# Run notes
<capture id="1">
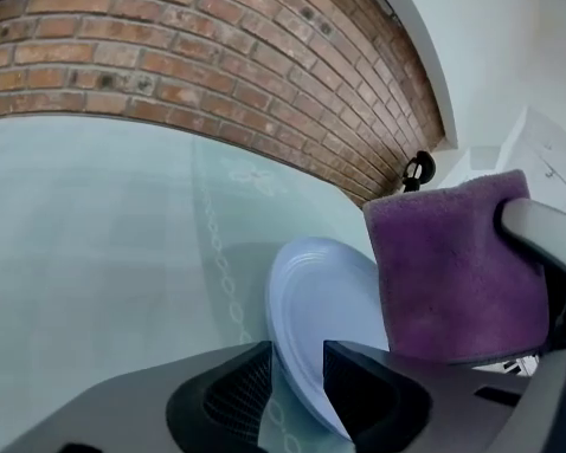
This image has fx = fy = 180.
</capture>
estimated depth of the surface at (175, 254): 15.8cm
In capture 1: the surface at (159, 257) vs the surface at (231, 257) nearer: The surface at (159, 257)
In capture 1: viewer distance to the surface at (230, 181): 32.7cm
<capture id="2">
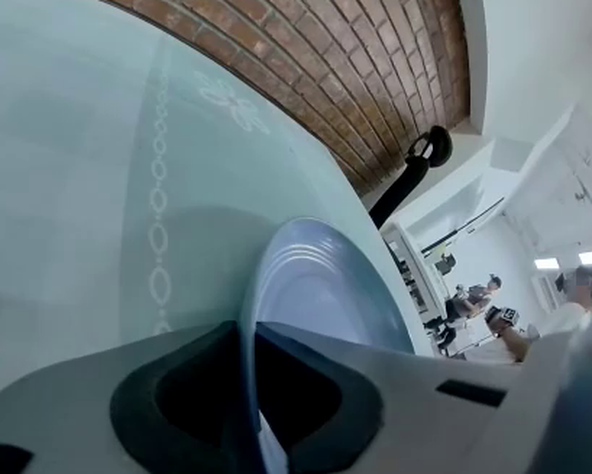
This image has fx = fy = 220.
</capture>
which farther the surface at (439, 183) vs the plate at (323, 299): The surface at (439, 183)
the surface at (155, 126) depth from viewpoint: 14.2cm
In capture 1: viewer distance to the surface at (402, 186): 111.0cm
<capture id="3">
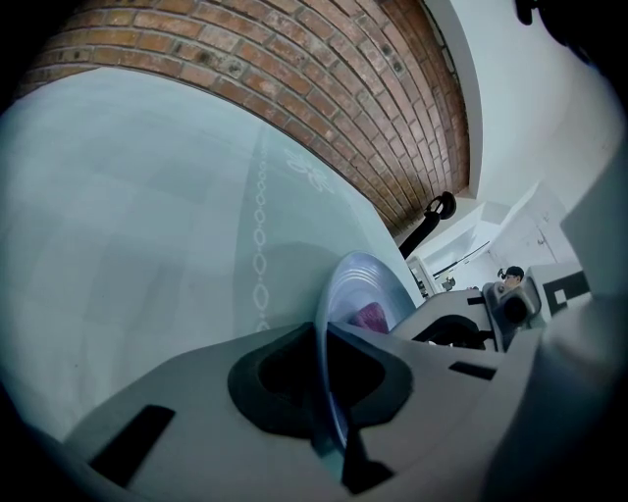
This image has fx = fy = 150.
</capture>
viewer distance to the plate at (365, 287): 17.7cm
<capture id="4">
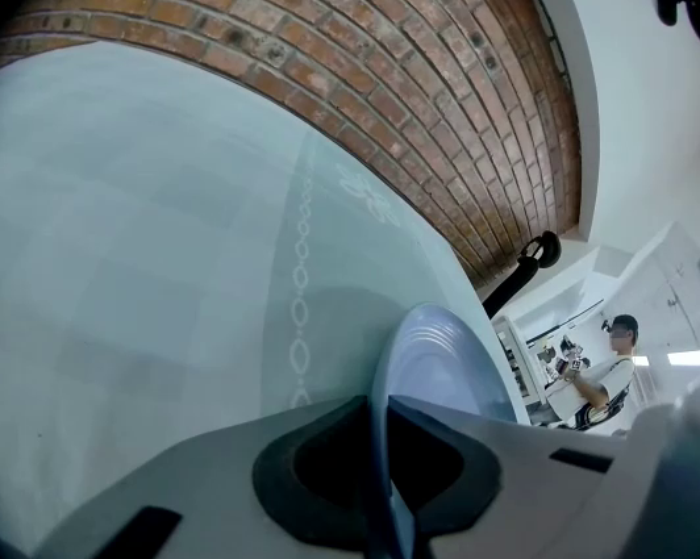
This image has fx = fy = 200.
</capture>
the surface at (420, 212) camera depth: 65.5cm
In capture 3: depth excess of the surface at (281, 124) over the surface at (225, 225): 27.2cm
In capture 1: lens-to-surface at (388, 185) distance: 103.4cm
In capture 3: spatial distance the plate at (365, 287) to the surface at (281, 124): 53.3cm
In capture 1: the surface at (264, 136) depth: 56.2cm
